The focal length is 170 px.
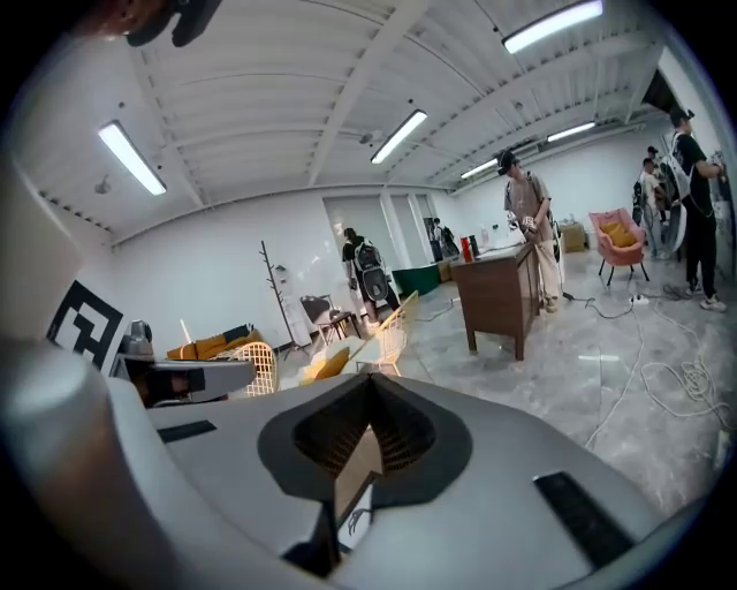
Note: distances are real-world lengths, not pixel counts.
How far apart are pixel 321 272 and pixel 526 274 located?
2.97 m

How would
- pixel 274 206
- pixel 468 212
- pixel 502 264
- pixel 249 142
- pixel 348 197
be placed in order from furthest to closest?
1. pixel 468 212
2. pixel 348 197
3. pixel 274 206
4. pixel 249 142
5. pixel 502 264

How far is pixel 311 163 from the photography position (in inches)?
100.44

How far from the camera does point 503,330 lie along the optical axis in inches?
40.41

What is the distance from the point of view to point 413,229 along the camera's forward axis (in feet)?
14.92

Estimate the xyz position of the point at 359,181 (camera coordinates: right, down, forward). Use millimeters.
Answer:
(-214, -2336, 3484)

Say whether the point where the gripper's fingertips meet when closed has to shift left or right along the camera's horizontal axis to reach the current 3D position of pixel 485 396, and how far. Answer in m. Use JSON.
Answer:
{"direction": "right", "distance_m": 0.699}

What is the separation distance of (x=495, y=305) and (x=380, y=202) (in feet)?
12.76

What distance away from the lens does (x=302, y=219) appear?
10.079ft

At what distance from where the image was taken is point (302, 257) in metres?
3.02

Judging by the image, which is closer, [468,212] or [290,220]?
[290,220]

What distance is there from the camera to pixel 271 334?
8.759 feet

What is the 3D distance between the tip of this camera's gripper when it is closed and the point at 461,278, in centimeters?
132.6

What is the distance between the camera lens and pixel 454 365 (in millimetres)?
1223

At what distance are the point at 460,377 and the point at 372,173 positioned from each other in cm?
413.9

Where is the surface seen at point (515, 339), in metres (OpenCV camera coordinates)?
(1.005, 0.359, 0.966)

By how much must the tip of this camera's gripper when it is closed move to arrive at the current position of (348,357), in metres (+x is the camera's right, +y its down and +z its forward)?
(-0.162, 0.508, 1.215)

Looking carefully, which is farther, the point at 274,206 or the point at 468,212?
the point at 468,212

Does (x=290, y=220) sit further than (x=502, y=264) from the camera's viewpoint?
Yes

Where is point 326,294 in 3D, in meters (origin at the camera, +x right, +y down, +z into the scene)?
(-0.799, 0.129, 3.160)

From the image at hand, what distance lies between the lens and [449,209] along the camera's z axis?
4.71 meters

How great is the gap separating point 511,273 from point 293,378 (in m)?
2.21

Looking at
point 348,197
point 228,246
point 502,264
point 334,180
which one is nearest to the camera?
point 502,264

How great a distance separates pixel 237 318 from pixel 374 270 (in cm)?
239.5

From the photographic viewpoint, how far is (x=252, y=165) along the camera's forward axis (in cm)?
202.0

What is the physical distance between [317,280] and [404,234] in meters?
2.59

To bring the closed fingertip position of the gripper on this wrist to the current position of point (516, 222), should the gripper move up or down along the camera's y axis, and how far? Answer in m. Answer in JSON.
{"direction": "up", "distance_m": 0.670}
